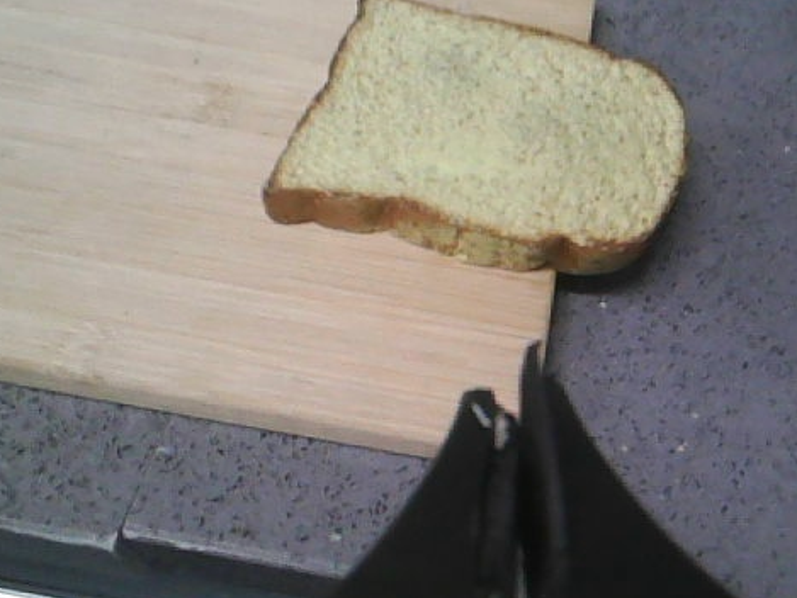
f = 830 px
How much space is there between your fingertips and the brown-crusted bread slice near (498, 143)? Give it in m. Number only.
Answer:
0.200
